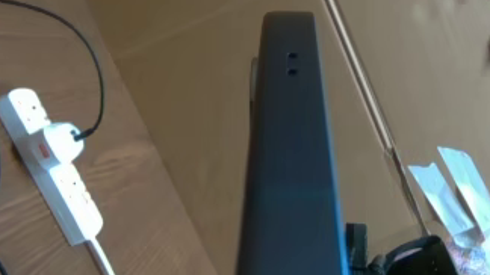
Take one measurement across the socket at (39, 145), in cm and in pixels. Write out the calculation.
Real size ≈ 20.4 cm
Endpoints: (11, 93), (90, 239)
Size in pixels = √((90 − 11)² + (239 − 93)²) = 166 px
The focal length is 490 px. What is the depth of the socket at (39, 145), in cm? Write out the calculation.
Distance from the camera = focal length × real size / size in pixels = 490 × 20.4 / 166 = 60.2 cm
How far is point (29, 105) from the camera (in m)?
0.610
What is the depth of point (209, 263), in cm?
103.7
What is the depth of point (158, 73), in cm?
100.1
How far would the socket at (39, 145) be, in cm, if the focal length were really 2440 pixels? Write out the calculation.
Distance from the camera = focal length × real size / size in pixels = 2440 × 20.4 / 166 = 299.9 cm
